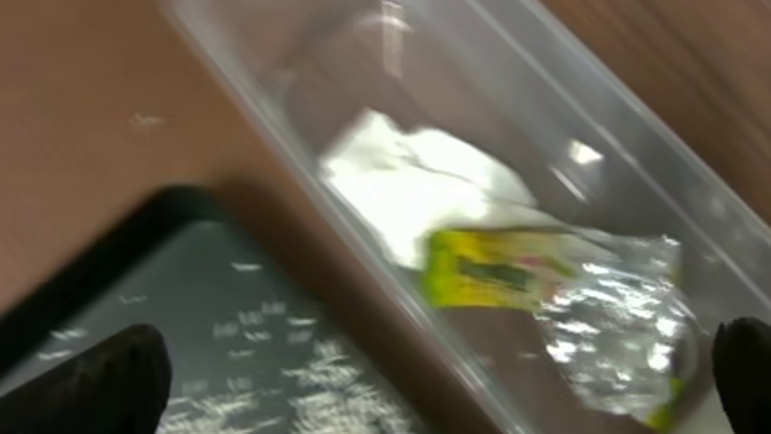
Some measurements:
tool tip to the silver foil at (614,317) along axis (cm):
16.3
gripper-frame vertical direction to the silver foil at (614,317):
down
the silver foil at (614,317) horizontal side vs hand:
right
